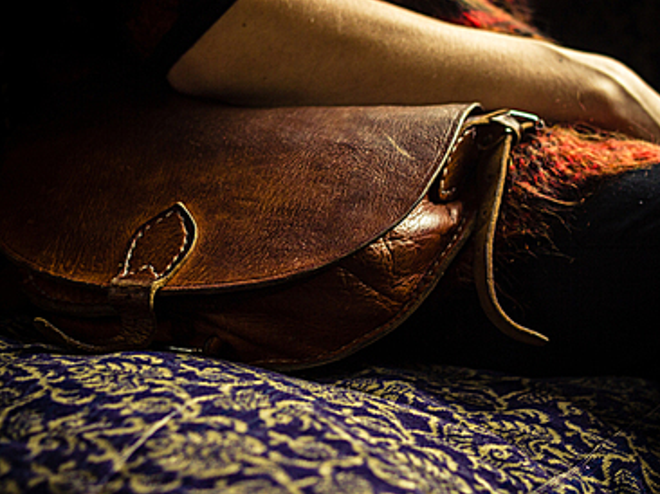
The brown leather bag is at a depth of 29cm.
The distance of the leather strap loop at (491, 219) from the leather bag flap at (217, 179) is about 14cm.
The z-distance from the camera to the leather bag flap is 31cm.
